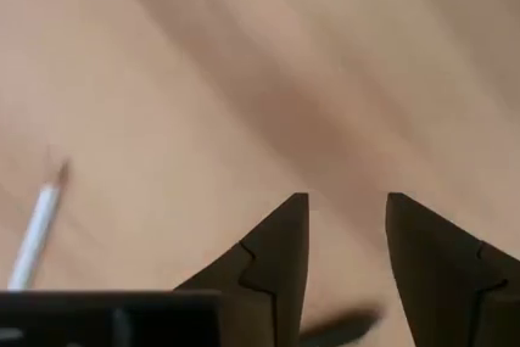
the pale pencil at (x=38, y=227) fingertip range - 167 millimeters
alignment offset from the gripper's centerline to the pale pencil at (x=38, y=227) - 145 millimeters left, then 50 millimeters down
